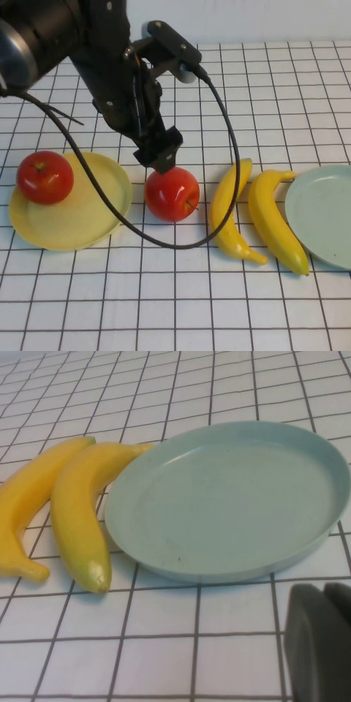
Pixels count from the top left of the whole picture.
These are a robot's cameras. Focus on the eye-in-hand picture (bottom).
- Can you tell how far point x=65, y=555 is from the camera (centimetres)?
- Around 29.9 centimetres.
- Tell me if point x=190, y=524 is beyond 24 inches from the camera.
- No.
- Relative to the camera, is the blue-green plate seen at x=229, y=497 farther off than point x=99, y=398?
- No.
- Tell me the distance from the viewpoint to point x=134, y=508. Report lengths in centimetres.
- Around 35.6 centimetres.
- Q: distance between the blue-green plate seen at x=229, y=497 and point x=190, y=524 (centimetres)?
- Around 3.8 centimetres.
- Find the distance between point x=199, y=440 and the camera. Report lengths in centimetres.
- Around 39.7 centimetres.
